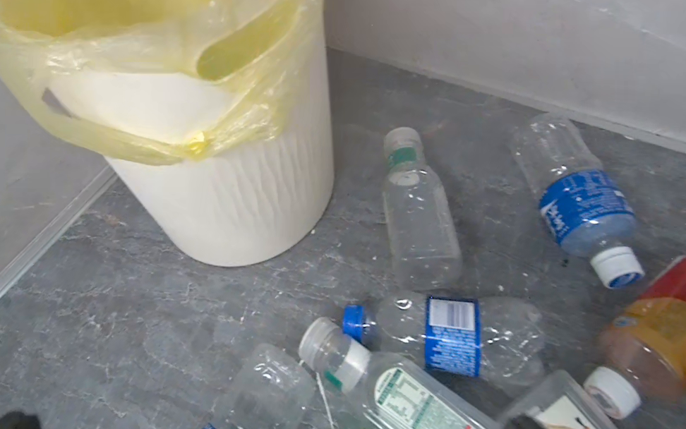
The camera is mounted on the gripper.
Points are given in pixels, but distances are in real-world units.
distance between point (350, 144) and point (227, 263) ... 0.205 meters
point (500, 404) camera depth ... 0.429 meters
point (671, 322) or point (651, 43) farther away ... point (651, 43)
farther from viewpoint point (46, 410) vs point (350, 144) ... point (350, 144)
